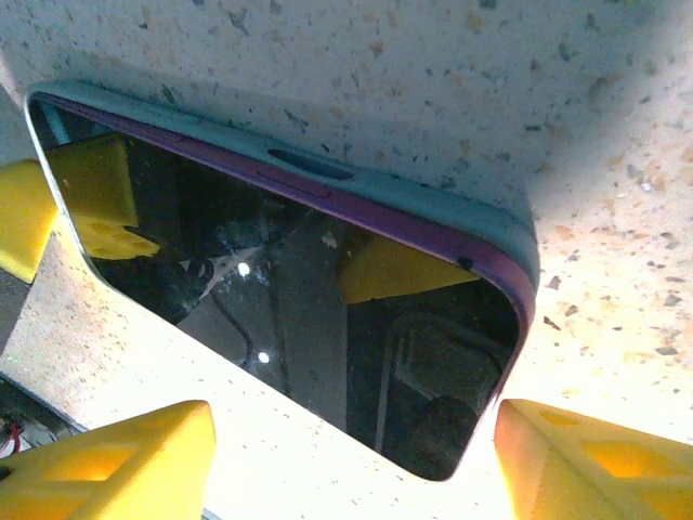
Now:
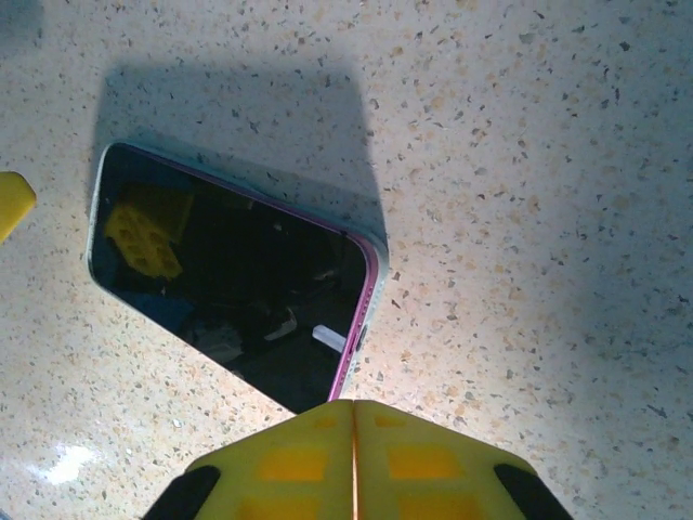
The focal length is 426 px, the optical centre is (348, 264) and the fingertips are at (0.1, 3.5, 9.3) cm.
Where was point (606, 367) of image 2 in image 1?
out of view
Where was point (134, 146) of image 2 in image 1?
[57, 95]
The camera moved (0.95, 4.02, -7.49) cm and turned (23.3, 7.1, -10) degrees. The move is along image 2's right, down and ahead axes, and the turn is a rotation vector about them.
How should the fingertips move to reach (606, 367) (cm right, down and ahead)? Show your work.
Match in image 1: out of view, so can't triangulate
Depth ≈ 12.9 cm
Right of the camera = (x − centre x) × depth ÷ focal length = (606 − 348) × 12.9 ÷ 426 = 7.8 cm
Down from the camera = (y − centre y) × depth ÷ focal length = (367 − 264) × 12.9 ÷ 426 = 3.1 cm
Offset = (right, down, depth) − fingertips = (7.8, 3.1, 12.9) − (0.1, 3.5, 9.3) = (7.7, -0.4, 3.6) cm
Is that point where the fingertips would close? no
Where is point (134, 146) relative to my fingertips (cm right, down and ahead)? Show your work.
Match in image 1: (57, 95)
Lens distortion: small
Without the rotation = (57, 95) rotated by (-23.3, -7.1, 10) degrees = (26, 218)
Disparity in x = 26 − 134 = -108 px
Pixels from centre = 26 − 348 = -322 px
Depth = (focal length × move right − pixels from centre × move ahead) ÷ disparity = (426 × 0.95 − (-322) × (-7.49)) ÷ (-108) = (404.7 − 2411.78) ÷ (-108) = -2007.08 ÷ (-108) = 18.6 cm
Right of the camera = (x − centre x) × depth ÷ focal length = (134 − 348) × 18.6 ÷ 426 = -9.3 cm
Down from the camera = (y − centre y) × depth ÷ focal length = (146 − 264) × 18.6 ÷ 426 = -5.2 cm
Offset = (right, down, depth) − fingertips = (-9.3, -5.2, 18.6) − (0.1, 3.5, 9.3) = (-9.4, -8.7, 9.3) cm
Is that point where the fingertips would close? no
